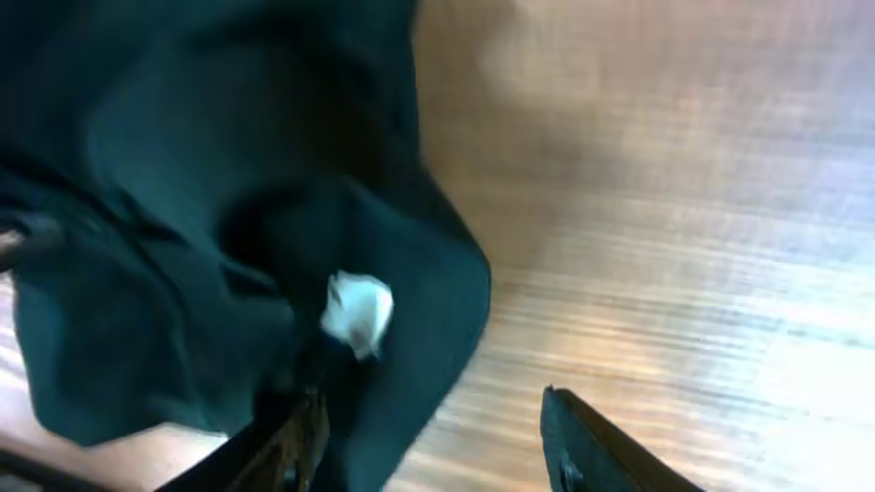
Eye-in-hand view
Q: Shift the hand to face the fabric @ (211, 134): how much over and up or down?
A: 7.2 centimeters to the left / 4.4 centimeters up
Q: how much further forward from the jaw tips to the fabric @ (211, 134)
A: 7.2 centimeters
